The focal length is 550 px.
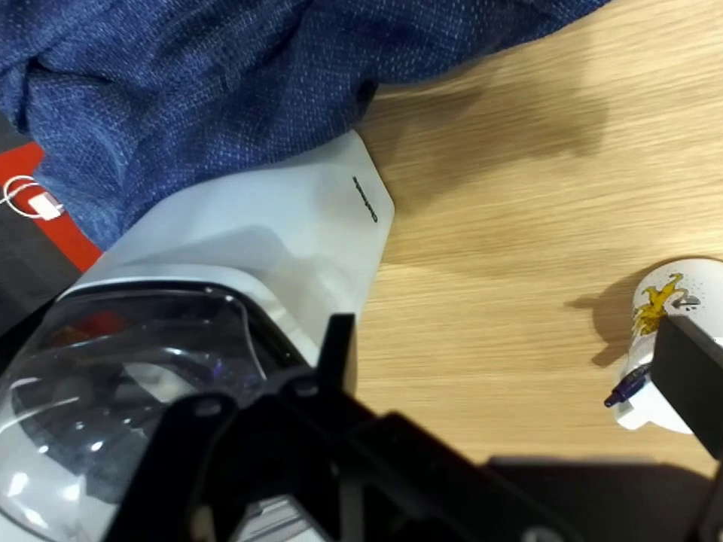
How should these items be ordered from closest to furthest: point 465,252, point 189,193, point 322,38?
point 322,38, point 189,193, point 465,252

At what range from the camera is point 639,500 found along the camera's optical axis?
0.084m

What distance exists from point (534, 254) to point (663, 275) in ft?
0.291

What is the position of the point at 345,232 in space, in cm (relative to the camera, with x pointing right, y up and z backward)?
(-0.9, 2.3, -33.5)

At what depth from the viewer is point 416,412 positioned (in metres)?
0.592

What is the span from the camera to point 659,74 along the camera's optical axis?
0.300 meters

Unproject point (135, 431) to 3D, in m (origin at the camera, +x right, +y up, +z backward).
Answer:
(-0.092, -0.066, -0.232)

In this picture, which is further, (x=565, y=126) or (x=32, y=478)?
(x=565, y=126)

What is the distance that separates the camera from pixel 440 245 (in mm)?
428

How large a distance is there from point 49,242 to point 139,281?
70.96 inches

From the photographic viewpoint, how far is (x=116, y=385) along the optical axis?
0.768 feet

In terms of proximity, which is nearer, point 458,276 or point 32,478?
point 32,478

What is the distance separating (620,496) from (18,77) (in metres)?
0.381

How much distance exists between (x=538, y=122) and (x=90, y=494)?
306 mm

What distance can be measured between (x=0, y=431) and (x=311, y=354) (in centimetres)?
12.8

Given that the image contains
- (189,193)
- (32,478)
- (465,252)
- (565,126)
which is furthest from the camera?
(465,252)

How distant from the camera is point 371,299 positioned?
1.625 ft

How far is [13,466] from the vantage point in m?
0.231

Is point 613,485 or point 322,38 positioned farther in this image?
point 322,38

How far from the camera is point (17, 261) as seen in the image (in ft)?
6.378

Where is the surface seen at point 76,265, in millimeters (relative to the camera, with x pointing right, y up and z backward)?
(-907, 18, -1836)

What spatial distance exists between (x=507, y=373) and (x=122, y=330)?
0.365 meters

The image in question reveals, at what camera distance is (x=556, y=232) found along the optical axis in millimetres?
388
